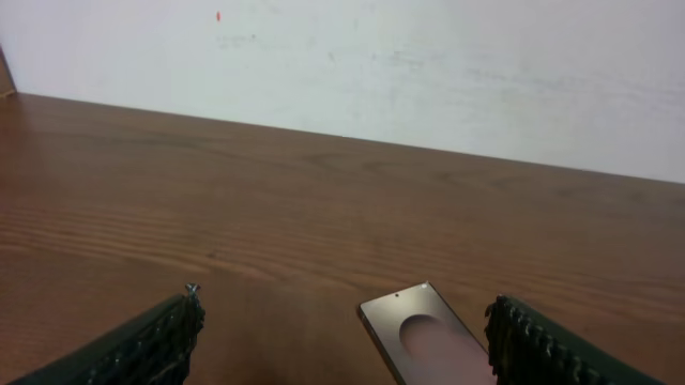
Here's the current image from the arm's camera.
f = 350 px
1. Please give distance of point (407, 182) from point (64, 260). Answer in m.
I'd say 0.405 meters.
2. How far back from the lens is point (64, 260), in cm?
Around 30.4 centimeters.
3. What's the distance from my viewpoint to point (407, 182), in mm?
Its depth is about 512 millimeters.
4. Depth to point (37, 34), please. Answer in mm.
540 millimeters.
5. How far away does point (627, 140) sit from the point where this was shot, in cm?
Around 61.8 centimeters.
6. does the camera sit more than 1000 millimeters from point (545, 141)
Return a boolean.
false
